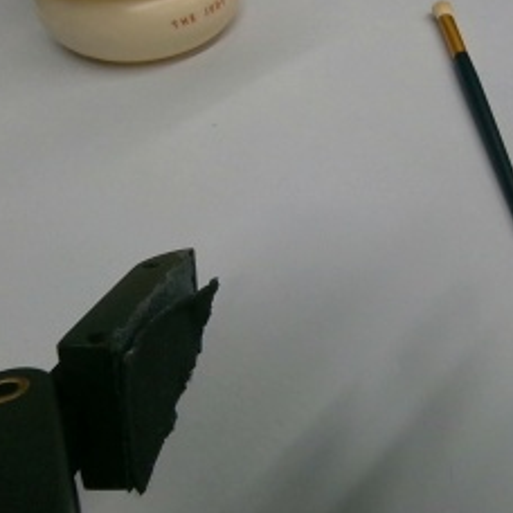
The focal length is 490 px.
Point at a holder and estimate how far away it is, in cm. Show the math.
Position in the image: (136, 19)
Opposite edges: (41, 21), (232, 21)
Apparent size = 232 - 41 = 191 px
Real size ≈ 8.9 cm
Depth = focal length · real size / apparent size = 490 · 8.9 / 191 = 22.8 cm
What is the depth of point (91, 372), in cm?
6.7
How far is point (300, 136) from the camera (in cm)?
21.4
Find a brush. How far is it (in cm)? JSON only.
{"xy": [484, 106], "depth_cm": 21.9}
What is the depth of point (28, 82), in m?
0.23
